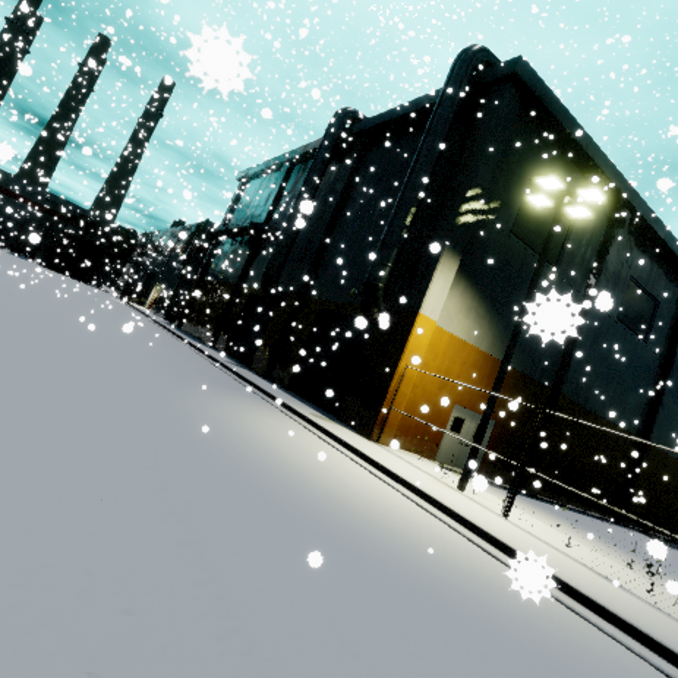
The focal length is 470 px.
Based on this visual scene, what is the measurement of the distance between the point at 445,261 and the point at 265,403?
8.59 metres

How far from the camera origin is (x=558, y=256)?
22026 mm

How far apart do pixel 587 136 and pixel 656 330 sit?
1387cm

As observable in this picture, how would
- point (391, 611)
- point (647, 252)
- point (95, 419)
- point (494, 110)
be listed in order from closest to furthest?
1. point (391, 611)
2. point (95, 419)
3. point (494, 110)
4. point (647, 252)

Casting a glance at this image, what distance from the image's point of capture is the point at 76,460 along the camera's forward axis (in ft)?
18.4

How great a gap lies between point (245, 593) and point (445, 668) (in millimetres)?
1956

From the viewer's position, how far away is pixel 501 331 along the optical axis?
67.3 feet

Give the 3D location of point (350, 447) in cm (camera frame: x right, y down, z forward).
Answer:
(35, 314, 1408)

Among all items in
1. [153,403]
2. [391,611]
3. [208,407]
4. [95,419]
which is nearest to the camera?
[391,611]

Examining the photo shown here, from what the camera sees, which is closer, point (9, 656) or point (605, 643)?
point (9, 656)

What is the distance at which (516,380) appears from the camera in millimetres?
21529

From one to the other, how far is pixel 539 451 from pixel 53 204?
83.1 metres

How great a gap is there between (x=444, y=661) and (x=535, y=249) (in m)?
19.7

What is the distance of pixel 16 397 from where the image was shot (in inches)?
273

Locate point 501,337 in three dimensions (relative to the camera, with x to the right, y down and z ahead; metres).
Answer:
(7.15, -0.13, 20.57)

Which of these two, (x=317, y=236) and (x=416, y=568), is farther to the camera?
(x=317, y=236)

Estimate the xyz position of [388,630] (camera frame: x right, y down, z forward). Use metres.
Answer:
(0.48, 2.79, 4.73)

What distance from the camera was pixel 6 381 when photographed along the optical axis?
7.48m

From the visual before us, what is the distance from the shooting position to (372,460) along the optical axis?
1317cm

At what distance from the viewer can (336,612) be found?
4.63 meters

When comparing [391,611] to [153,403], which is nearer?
[391,611]

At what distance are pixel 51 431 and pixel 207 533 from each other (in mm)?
2703

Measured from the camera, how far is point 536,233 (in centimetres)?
2099
